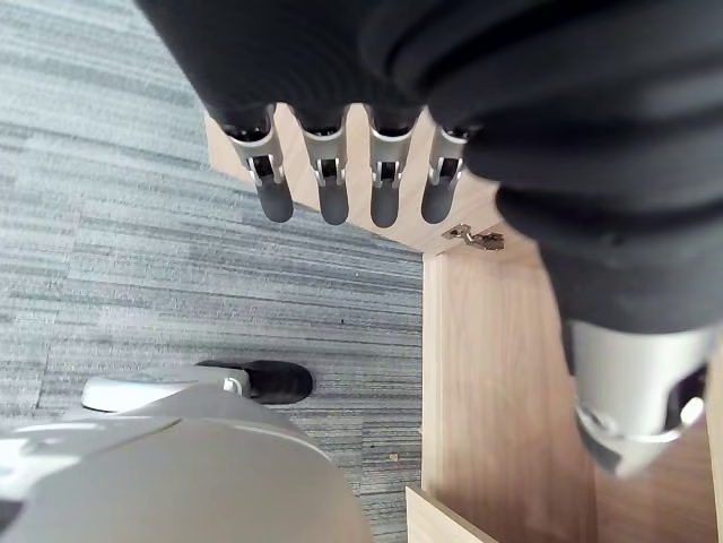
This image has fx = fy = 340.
What distance is pixel <594, 104> from the camera at?
Pixel <594, 104> lies at roughly 39 mm from the camera.
how far away is pixel <127, 78> from the camera in this shot
The distance from the camera to pixel <127, 78> is 582 mm.
Quick one: depth of pixel <228, 273>?
Seen from the camera, pixel <228, 273> lies at a depth of 575 mm.
How far away does pixel <36, 336> sit from the point where this was shot?
The range from the camera to pixel <36, 336> is 469 mm.
Find the depth of pixel <83, 514>.
Judging by eye, pixel <83, 514> is 72 mm from the camera.
